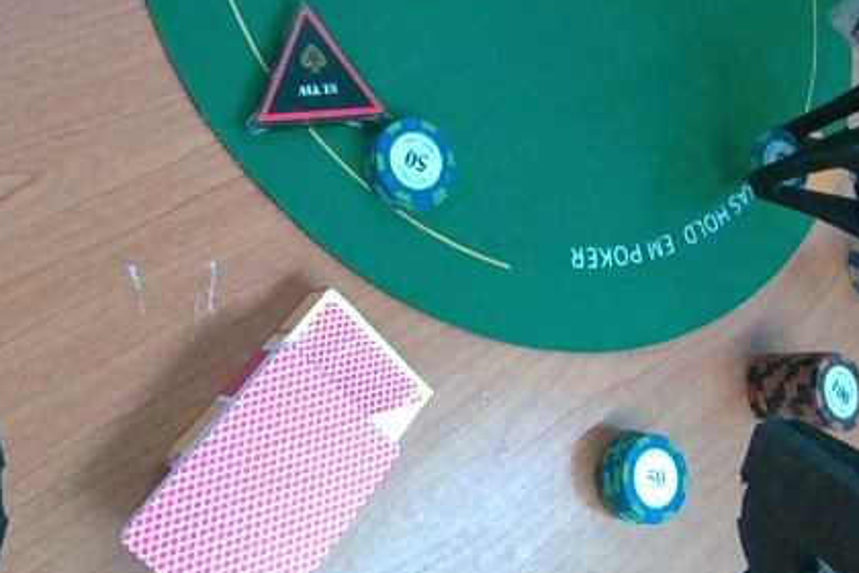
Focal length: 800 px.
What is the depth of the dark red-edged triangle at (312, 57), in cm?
37.3
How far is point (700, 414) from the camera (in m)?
0.425
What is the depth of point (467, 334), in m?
0.376
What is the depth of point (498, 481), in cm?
36.7
